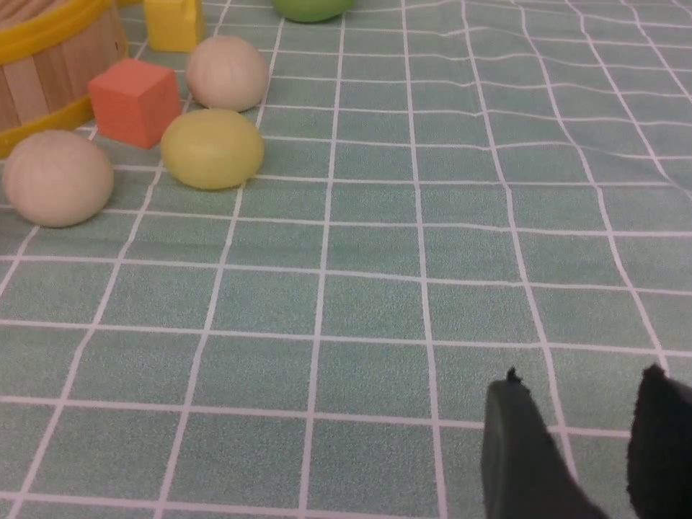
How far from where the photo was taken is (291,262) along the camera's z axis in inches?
12.29

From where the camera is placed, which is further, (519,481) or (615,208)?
(615,208)

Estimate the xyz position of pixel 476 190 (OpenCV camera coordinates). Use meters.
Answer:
(0.067, -0.035, 0.338)

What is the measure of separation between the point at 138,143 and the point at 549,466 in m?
0.345

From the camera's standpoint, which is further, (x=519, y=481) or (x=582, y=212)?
(x=582, y=212)

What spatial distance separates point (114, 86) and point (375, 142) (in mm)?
153

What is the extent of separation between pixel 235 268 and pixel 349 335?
0.238 feet

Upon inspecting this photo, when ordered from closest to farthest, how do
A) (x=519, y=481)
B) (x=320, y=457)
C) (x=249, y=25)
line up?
1. (x=519, y=481)
2. (x=320, y=457)
3. (x=249, y=25)

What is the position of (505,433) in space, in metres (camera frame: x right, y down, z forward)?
(0.023, 0.025, 0.094)

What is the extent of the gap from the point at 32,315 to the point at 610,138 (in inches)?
12.71

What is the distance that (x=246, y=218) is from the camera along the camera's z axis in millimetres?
343

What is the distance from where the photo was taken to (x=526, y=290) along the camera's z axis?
28.4 centimetres

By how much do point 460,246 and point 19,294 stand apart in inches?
8.01

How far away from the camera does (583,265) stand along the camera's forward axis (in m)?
0.297

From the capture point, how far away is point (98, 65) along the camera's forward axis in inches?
16.14

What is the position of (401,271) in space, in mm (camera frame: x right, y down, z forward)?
(25, 5, 297)

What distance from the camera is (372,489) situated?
8.66 inches

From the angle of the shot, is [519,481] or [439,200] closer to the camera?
[519,481]

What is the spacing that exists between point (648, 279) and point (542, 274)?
43mm

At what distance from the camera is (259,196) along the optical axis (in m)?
0.355

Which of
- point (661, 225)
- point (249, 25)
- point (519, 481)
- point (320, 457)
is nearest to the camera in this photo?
point (519, 481)

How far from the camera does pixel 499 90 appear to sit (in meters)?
0.422

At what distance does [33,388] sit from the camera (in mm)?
255
